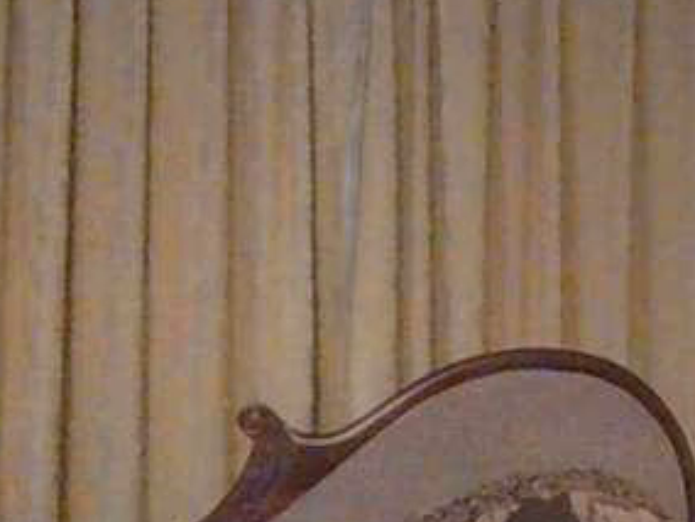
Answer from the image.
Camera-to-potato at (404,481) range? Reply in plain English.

This photo doesn't show any potato.

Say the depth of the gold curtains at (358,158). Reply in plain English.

The gold curtains at (358,158) have a depth from the camera of 7.5 ft.

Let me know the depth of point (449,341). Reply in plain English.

Point (449,341) lies at roughly 7.3 ft from the camera.

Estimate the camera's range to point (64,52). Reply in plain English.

Point (64,52) appears at a camera distance of 7.7 ft.

